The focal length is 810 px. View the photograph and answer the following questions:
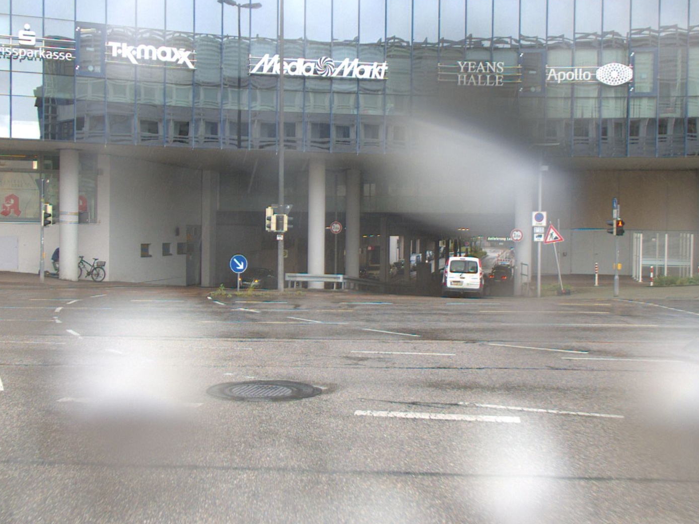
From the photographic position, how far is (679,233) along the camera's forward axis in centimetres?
4317

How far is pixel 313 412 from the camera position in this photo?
298 inches

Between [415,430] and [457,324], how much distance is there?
875 cm

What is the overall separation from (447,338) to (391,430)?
6.52 meters

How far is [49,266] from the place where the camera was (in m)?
36.7

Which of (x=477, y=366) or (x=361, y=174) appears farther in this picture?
(x=361, y=174)

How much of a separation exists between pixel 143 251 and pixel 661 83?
90.4 ft

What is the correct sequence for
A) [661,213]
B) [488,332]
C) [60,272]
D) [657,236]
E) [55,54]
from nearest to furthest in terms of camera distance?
[488,332], [55,54], [60,272], [657,236], [661,213]

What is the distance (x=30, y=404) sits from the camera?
25.6 feet

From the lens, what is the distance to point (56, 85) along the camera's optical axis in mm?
31674

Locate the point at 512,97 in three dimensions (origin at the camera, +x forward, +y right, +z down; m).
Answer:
(36.51, 7.27, -6.99)

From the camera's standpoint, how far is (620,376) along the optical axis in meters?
9.50

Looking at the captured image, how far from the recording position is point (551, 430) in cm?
690

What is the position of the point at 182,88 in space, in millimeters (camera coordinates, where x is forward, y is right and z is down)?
(33744, -6998, -6940)

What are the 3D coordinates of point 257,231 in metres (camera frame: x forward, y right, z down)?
(57.78, -6.60, -2.07)

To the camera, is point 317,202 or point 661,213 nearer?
point 317,202

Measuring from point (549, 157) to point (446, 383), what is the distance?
3074 centimetres

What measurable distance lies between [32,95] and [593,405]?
28.7m

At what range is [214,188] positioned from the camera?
159 ft

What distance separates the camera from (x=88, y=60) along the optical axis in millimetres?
35270

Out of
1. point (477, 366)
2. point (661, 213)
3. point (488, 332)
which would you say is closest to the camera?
point (477, 366)

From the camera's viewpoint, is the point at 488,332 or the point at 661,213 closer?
the point at 488,332

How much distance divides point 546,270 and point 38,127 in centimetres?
2711
